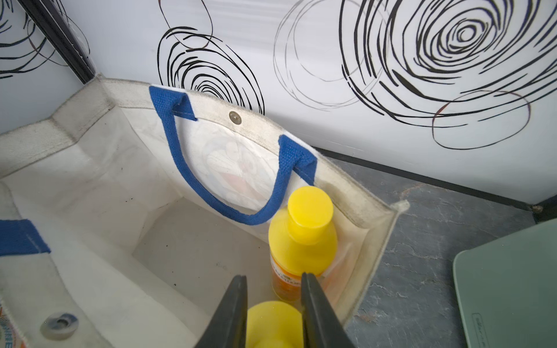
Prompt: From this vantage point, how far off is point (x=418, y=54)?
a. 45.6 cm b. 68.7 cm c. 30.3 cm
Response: c

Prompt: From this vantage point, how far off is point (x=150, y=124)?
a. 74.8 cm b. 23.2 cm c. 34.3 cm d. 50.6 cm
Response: b

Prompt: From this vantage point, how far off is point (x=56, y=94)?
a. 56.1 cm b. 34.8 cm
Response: a

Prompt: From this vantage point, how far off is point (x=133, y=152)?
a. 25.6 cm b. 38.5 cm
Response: a

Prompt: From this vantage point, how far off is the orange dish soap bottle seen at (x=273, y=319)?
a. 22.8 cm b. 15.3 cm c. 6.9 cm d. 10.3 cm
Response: c

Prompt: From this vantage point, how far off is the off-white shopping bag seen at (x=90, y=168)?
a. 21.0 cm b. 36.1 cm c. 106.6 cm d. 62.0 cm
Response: a

